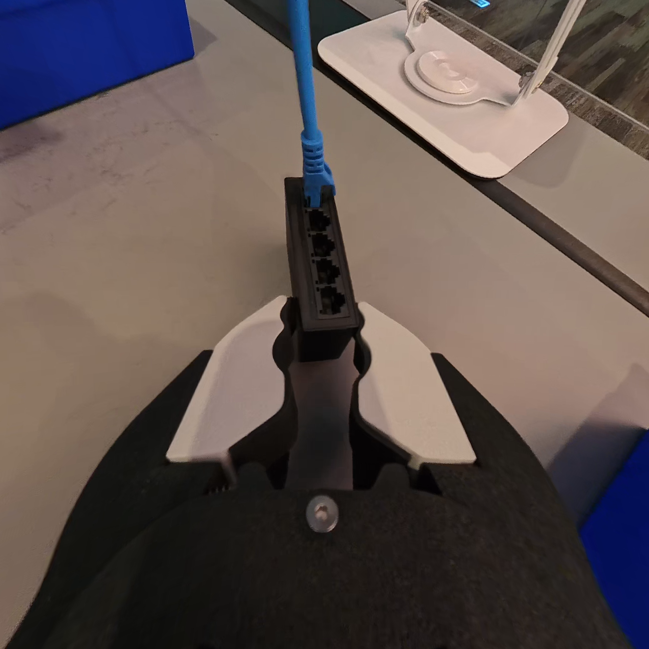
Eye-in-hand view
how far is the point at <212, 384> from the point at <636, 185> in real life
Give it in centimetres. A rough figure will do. I'd say 39 centimetres.
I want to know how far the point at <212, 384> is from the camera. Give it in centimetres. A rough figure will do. Roughly 8 centimetres.
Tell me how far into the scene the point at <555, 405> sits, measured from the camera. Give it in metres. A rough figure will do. It's about 0.16 metres away.
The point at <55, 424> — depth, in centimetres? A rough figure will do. 13 centimetres, roughly.
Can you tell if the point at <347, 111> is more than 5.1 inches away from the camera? Yes
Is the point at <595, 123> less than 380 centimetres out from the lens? Yes
